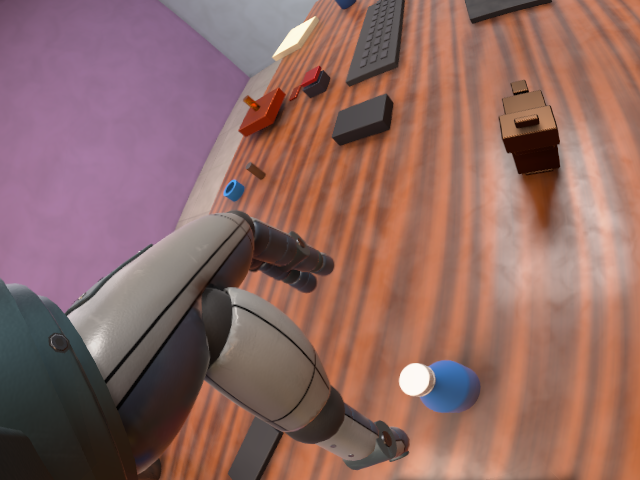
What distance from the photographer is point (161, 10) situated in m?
3.12

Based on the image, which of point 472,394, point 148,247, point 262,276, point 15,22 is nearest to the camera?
point 148,247

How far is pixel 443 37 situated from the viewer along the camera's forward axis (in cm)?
61.3

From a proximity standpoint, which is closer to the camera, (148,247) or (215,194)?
(148,247)

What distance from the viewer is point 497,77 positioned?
467mm

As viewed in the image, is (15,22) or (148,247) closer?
(148,247)

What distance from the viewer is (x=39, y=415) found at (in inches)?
1.10

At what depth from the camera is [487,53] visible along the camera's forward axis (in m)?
0.51

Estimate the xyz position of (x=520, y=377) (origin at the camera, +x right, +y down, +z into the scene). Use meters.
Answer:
(0.206, 0.141, 0.276)

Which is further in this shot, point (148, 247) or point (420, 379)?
point (420, 379)

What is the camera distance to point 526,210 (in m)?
0.35

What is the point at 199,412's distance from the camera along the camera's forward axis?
1.838 feet

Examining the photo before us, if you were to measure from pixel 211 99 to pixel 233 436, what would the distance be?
13.195 ft

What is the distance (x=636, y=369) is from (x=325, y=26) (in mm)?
1369

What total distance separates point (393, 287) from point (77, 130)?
335.2cm

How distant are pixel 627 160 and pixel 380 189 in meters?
0.38

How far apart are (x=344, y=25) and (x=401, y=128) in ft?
2.34

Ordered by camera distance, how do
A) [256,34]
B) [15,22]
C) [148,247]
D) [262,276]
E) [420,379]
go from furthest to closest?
[256,34] → [15,22] → [262,276] → [420,379] → [148,247]

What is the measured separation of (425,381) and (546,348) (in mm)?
162

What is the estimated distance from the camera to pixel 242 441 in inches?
18.20

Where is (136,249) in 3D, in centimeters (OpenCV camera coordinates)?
(-180.1, 9.3, 289.8)

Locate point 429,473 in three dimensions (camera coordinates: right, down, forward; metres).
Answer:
(0.119, 0.253, 0.282)

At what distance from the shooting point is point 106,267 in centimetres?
264.1
